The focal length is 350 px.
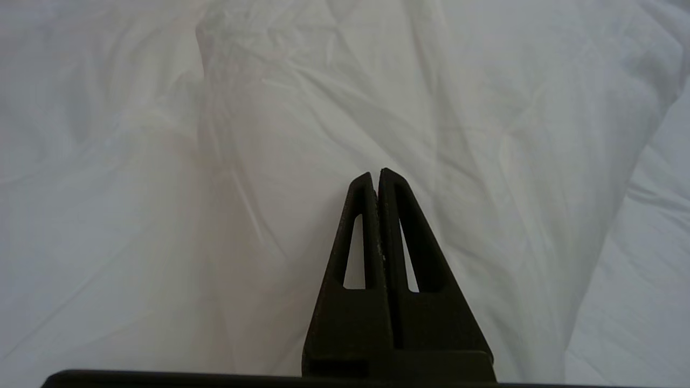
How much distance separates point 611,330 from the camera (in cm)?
24.8

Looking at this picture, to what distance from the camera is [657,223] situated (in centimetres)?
30.3

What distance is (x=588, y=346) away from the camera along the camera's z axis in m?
0.24

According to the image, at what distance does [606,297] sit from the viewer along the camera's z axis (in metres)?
0.26

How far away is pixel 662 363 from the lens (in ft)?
0.78

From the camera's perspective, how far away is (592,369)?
0.763ft

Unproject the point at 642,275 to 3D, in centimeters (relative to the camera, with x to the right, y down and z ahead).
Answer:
(23.4, 6.0, 27.3)

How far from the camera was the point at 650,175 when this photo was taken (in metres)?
0.33

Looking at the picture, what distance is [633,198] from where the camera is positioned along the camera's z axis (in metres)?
0.32

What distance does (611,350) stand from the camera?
9.45 inches
